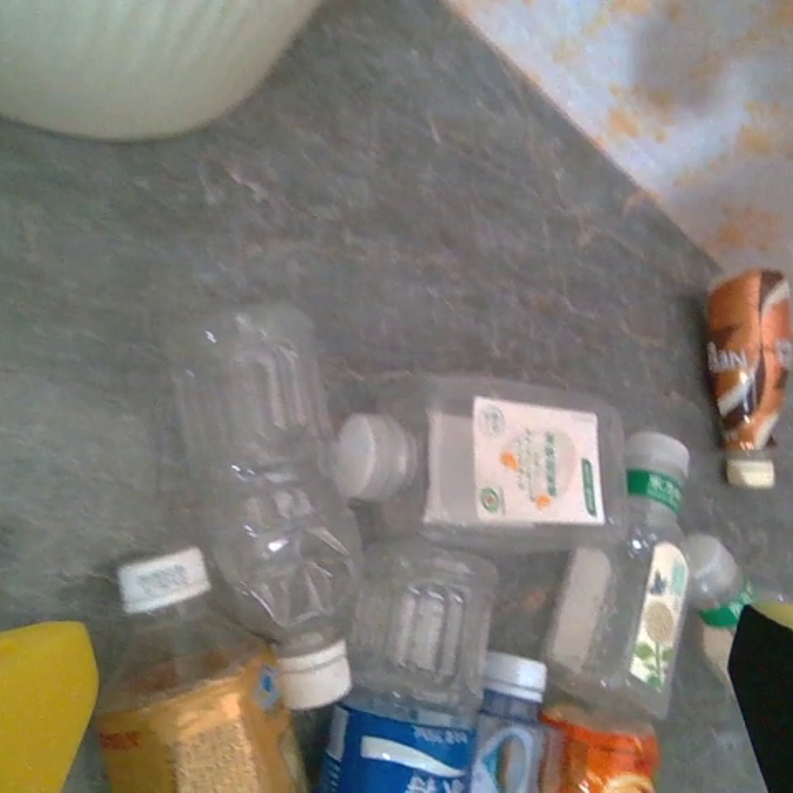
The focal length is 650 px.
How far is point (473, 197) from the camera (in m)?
0.418
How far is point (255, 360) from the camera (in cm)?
25.3
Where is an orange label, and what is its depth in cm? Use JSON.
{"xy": [220, 736], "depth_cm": 21.3}
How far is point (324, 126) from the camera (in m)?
0.366
